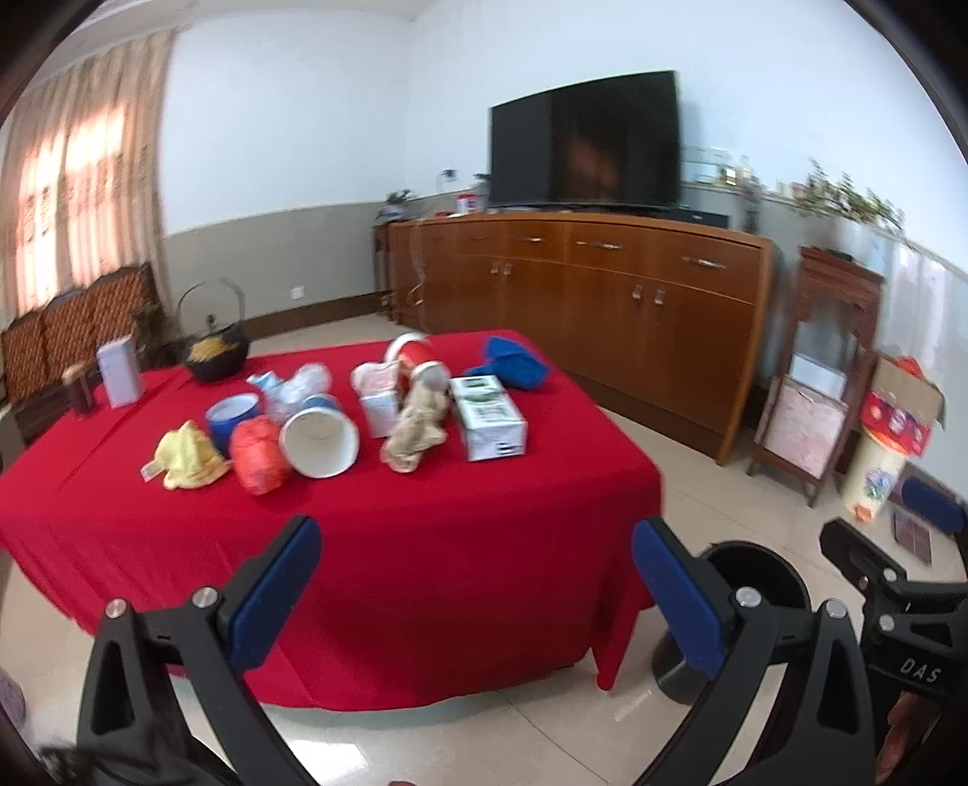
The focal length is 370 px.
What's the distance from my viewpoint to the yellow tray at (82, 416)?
Not visible
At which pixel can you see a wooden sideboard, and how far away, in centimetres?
(580, 302), 136.8 cm
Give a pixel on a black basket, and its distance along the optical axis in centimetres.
(215, 354), 54.6 cm
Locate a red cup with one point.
(418, 362)
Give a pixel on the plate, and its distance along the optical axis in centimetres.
Not found
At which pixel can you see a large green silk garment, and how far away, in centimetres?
Not in the image
